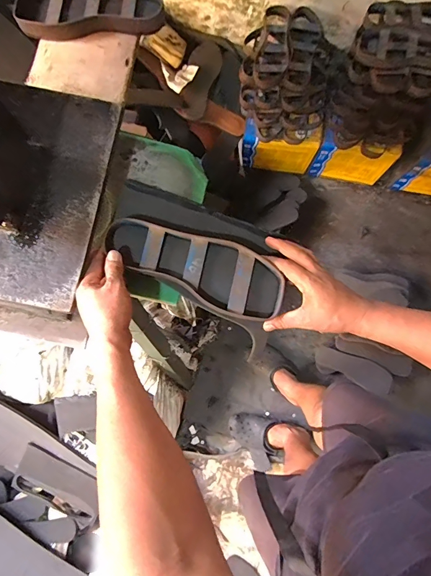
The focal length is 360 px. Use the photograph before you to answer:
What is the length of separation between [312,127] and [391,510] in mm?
1110

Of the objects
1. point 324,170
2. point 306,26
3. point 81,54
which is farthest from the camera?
point 324,170

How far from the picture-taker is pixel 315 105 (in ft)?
3.648

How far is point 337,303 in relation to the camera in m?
0.463

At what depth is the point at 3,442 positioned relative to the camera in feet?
3.417

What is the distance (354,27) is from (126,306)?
1057 mm

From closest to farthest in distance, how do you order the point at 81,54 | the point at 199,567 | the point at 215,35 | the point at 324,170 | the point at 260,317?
the point at 199,567
the point at 260,317
the point at 81,54
the point at 215,35
the point at 324,170

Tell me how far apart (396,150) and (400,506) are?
3.662 ft

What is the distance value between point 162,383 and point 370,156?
973mm

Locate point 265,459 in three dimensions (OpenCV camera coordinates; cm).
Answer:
(16.3, 56.9, 117.5)

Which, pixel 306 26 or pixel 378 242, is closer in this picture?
pixel 306 26

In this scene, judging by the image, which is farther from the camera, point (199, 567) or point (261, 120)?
point (261, 120)

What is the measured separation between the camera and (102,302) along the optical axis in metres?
0.417

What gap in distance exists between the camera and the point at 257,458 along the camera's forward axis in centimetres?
118.6

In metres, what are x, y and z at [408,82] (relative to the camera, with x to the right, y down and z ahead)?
(0.487, -0.516, 0.932)

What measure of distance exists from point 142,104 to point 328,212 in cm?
76.4

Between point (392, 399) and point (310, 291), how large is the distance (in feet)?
3.003

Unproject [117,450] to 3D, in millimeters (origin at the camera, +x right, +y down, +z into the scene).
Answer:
(-87, 143, 308)

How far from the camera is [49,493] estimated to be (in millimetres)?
1082

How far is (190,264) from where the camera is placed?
503mm

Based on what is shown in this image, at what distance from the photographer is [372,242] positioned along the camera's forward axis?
4.469 ft

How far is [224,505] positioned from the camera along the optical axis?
113.7cm

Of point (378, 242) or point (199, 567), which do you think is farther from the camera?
point (378, 242)
